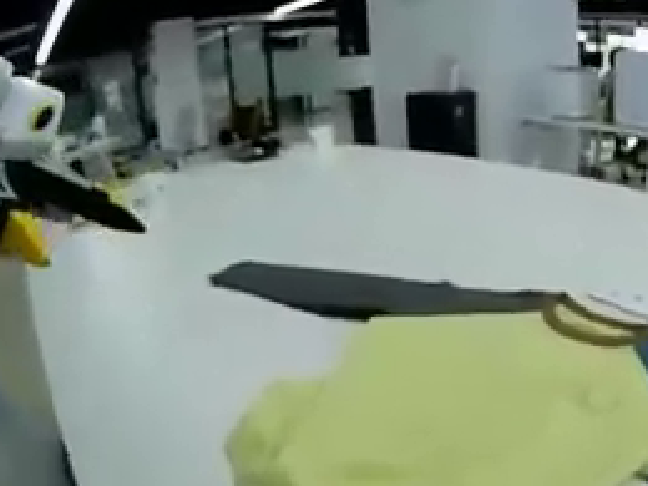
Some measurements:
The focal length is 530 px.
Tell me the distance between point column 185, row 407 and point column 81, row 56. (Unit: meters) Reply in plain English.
The distance from point column 185, row 407 to point column 81, row 56 is 6.15m.
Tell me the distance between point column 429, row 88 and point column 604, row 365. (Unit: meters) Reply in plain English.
The distance from point column 429, row 88 to point column 604, row 365 is 3.05m.
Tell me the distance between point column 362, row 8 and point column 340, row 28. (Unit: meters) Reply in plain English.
The distance from point column 362, row 8 to point column 340, row 28 is 0.28m.
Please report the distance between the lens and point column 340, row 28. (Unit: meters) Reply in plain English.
Along the camera's viewing axis, point column 340, row 28 is 3.87m out.
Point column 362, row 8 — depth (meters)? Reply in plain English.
Point column 362, row 8 has a depth from the camera of 3.65m.
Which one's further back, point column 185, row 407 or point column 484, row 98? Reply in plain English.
From the camera's viewpoint, the farther of point column 185, row 407 and point column 484, row 98 is point column 484, row 98.
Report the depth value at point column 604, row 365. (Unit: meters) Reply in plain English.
Measured from the camera, point column 604, row 365 is 0.43m away.
